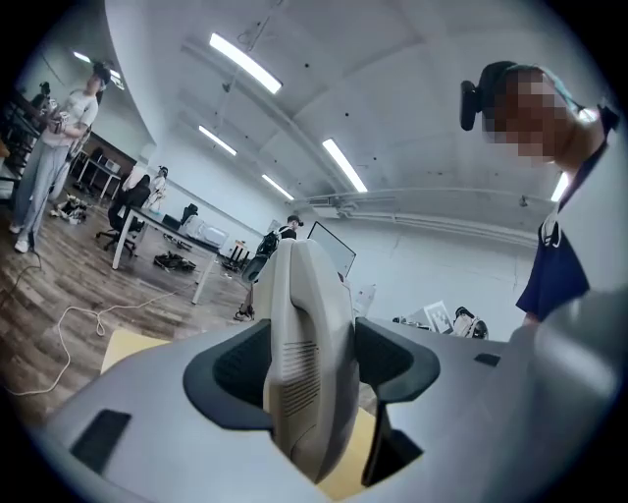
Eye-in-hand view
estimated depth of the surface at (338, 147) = 2.05 meters
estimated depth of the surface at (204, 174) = 4.16 meters
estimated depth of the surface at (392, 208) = 3.62 meters
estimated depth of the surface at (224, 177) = 4.59 meters
